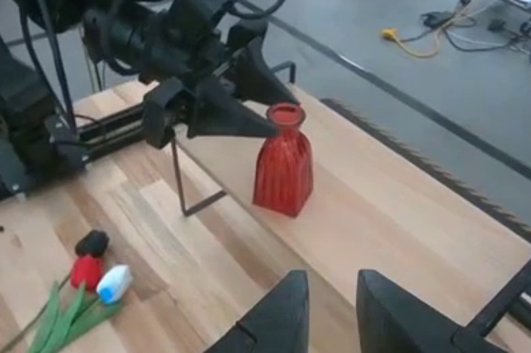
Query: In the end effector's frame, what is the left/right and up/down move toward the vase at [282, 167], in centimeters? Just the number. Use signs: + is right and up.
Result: [-1.9, -5.8]
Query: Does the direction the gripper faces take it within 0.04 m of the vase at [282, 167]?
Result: nope
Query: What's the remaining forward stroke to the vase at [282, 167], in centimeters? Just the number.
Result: 32.7
